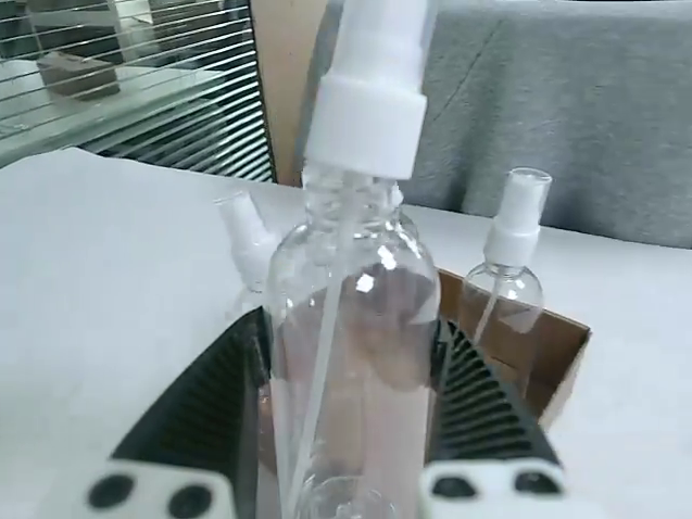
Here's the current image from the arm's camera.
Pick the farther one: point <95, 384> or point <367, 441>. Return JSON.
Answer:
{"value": "point <95, 384>"}
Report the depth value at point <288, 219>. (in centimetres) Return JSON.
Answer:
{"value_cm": 52.4}
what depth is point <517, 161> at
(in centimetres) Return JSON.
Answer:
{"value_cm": 45.5}
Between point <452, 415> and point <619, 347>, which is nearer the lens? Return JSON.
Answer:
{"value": "point <452, 415>"}
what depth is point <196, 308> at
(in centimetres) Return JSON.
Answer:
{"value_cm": 39.8}
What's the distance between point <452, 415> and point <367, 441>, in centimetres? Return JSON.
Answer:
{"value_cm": 3.0}
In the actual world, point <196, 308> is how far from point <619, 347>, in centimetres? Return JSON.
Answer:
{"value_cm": 32.1}
